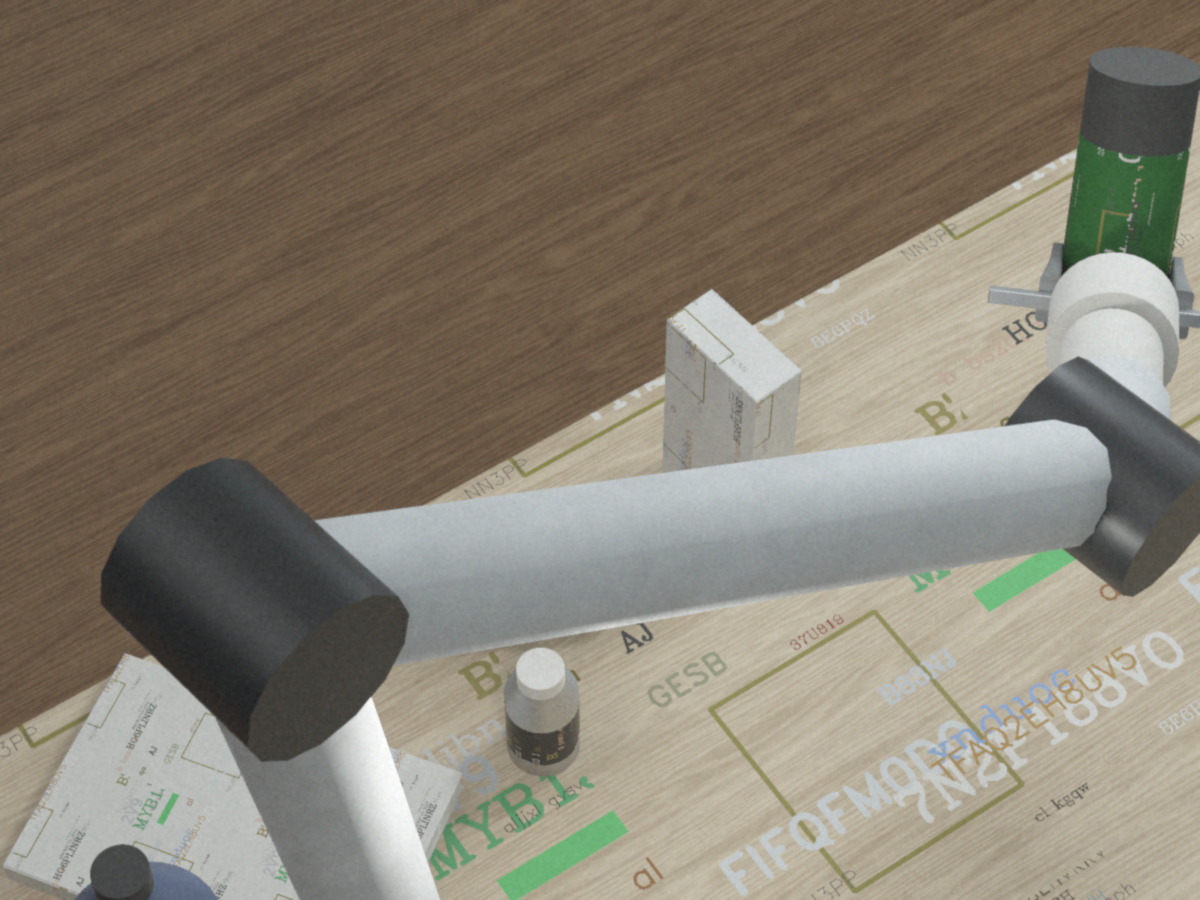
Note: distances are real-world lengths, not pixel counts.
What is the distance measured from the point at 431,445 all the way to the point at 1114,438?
170.6 centimetres

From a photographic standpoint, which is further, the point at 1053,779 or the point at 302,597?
the point at 1053,779

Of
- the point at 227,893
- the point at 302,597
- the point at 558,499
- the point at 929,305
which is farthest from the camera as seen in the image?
the point at 929,305

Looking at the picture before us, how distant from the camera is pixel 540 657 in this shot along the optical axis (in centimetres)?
165.9

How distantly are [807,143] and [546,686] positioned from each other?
1590 mm

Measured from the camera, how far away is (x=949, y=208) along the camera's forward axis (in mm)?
3072

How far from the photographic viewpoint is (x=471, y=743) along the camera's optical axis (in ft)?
5.69

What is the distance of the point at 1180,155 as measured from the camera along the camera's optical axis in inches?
56.41

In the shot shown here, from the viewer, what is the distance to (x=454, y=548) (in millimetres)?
1024

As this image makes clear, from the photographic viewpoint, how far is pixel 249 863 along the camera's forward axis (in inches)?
65.55

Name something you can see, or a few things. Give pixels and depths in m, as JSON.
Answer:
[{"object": "bottle", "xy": [542, 714], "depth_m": 1.661}]

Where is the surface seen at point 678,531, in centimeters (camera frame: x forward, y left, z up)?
(108.3, -3.2, -3.3)

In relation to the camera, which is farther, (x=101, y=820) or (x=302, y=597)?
(x=101, y=820)

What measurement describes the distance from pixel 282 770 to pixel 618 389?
1.88 metres

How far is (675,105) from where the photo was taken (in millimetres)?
3164

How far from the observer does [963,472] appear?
1175 mm

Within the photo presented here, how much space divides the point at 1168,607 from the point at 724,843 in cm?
34.9

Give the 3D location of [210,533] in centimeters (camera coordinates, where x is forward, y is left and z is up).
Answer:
(97.7, 14.2, -3.1)
